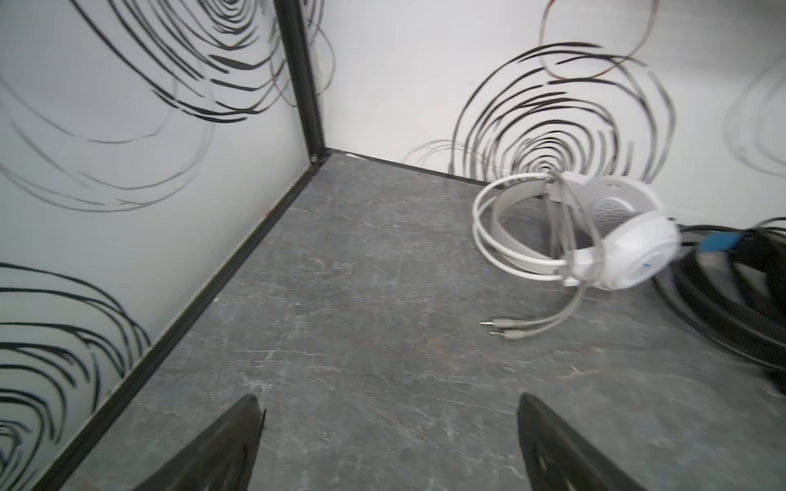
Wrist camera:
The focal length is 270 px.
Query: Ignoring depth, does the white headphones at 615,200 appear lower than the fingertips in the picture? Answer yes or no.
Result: no
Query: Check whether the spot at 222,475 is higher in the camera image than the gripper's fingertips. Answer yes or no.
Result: no
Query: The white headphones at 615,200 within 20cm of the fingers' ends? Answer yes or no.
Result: no
